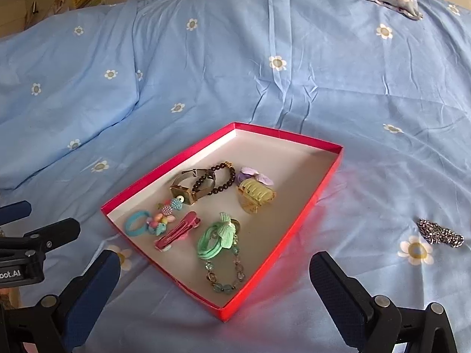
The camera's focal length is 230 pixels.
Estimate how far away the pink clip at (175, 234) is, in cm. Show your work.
Real span ~ 5.6 cm
Endpoints: (158, 249), (197, 216)
Span in the image = sqrt((197 - 158)**2 + (249 - 216)**2) = 51 px
Depth = focal length * real span / span in the image = 230 * 5.6 / 51 = 25.3 cm
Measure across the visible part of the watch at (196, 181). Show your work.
Real span ~ 6.7 cm
Endpoints: (173, 197), (213, 170)
Span in the image = sqrt((213 - 173)**2 + (197 - 170)**2) = 48 px
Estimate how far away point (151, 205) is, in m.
0.30
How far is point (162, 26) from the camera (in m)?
0.68
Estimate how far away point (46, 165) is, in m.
0.56
